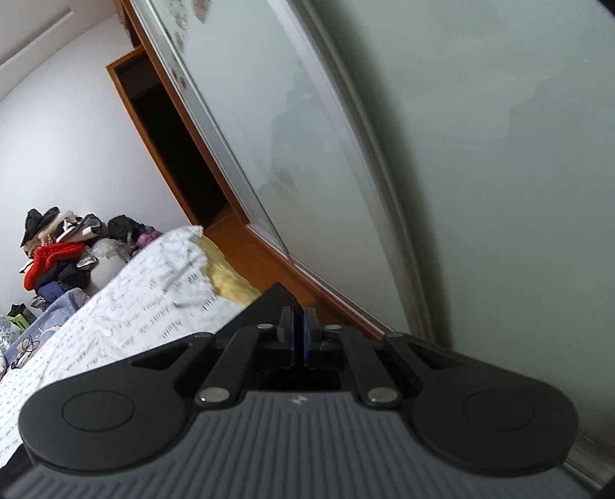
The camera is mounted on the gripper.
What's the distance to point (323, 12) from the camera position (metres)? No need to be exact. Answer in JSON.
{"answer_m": 0.22}
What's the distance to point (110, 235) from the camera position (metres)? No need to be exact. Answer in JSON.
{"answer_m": 2.24}
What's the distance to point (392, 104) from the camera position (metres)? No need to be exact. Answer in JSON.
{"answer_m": 0.25}
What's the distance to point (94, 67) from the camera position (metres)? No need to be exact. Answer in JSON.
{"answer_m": 1.83}
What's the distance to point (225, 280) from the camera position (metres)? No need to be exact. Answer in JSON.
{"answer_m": 0.42}
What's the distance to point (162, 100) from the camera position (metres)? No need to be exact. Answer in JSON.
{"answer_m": 2.50}
